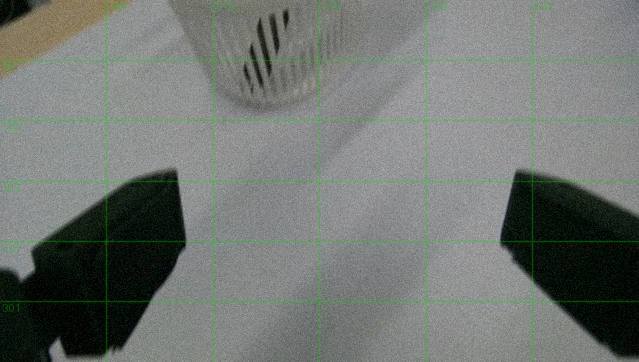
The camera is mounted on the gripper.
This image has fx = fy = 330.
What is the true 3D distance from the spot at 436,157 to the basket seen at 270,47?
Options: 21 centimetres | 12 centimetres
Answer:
12 centimetres
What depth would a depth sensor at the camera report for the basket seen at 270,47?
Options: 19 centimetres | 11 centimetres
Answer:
19 centimetres
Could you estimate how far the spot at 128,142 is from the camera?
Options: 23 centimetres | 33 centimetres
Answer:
23 centimetres
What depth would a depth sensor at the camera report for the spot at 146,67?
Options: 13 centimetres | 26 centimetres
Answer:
26 centimetres
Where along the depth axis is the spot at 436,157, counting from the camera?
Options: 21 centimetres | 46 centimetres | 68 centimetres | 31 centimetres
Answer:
21 centimetres
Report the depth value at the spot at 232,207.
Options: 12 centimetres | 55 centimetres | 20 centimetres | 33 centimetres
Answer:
20 centimetres
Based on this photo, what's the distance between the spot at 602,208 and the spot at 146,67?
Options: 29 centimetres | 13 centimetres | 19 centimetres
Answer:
29 centimetres
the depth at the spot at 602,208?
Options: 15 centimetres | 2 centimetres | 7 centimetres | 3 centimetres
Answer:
7 centimetres
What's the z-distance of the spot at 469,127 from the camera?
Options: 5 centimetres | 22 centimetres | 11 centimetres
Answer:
22 centimetres
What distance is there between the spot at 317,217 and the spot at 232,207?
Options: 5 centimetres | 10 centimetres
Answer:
5 centimetres
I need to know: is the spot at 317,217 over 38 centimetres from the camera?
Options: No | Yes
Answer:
No
